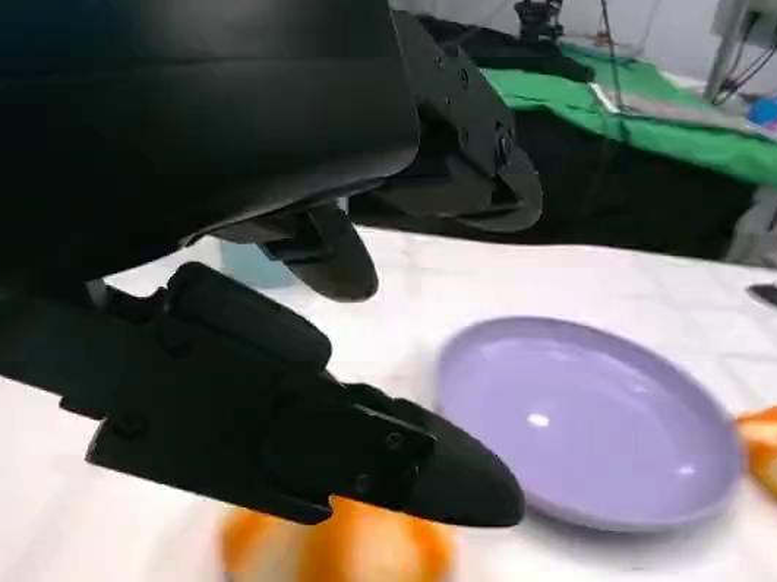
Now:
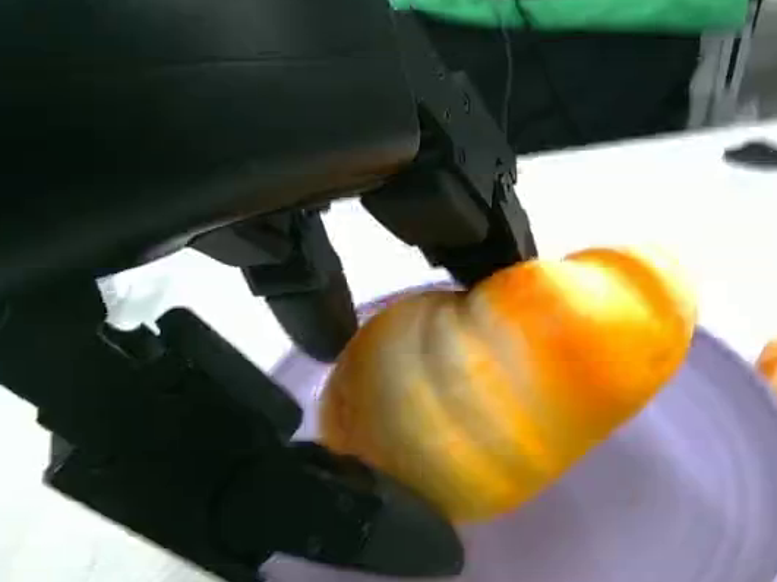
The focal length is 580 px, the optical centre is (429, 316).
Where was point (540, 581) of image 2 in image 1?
[590, 492]
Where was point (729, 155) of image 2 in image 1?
[752, 289]
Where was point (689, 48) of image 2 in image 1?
[745, 194]
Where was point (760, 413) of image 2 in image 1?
[728, 443]
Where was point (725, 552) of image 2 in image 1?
[691, 501]
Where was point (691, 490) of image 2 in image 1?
[679, 474]
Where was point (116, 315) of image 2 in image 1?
hidden
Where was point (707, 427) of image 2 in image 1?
[695, 446]
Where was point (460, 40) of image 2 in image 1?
[569, 137]
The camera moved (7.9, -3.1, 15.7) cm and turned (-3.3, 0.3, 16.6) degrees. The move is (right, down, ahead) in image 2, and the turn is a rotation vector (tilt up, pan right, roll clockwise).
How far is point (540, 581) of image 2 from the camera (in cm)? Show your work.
In image 1: (590, 492)
Lens distortion: small
Without the rotation = (590, 492) rotated by (3.3, -0.3, -16.6) degrees = (623, 405)
Shift in y = 405 − 581 = -176 px
Pixels from centre = 405 − 316 = 89 px
Depth = (focal length × move down − pixels from centre × move ahead) / shift = (580 × (-3.1) − 89 × 15.7) / (-176) = (-1798 − 1397.3) / (-176) = -3195.3 / (-176) = 18.2 cm
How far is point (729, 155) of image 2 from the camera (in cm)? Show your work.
In image 1: (752, 289)
Lens distortion: small
Without the rotation = (752, 289) rotated by (3.3, -0.3, -16.6) degrees = (725, 164)
Shift in y = 164 − 155 = 9 px, too small to triangulate
Depth ≈ 48.8 cm
